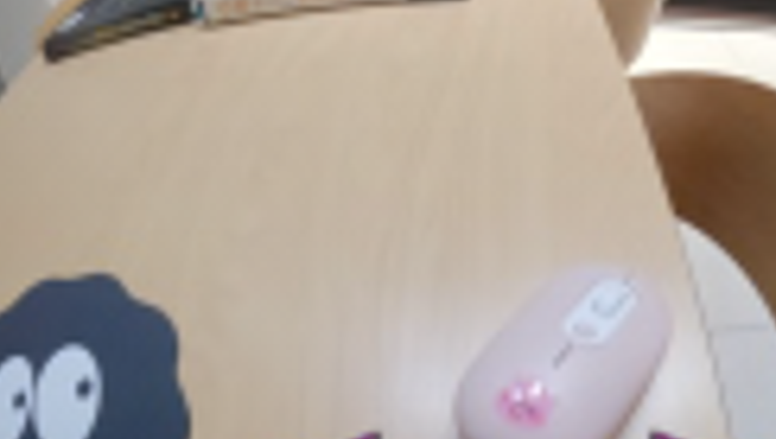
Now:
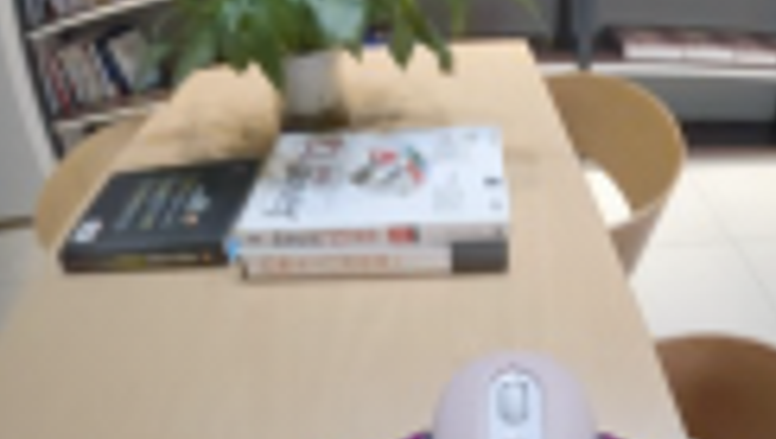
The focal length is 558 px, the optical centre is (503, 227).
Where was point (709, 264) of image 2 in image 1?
hidden
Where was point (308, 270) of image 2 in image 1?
[265, 9]
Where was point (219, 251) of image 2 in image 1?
[186, 7]
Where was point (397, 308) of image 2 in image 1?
[345, 30]
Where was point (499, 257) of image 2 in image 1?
out of view
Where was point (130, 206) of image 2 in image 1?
out of view
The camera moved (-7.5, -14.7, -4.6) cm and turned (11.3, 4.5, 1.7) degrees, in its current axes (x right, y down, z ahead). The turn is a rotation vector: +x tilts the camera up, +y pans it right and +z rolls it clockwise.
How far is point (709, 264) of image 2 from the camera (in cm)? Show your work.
In image 1: hidden, so can't triangulate
Depth by eye ≈ 172.2 cm
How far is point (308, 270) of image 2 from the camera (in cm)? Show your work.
In image 1: (265, 9)
Lens distortion: too large to triangulate
Depth by eye ≈ 51.7 cm
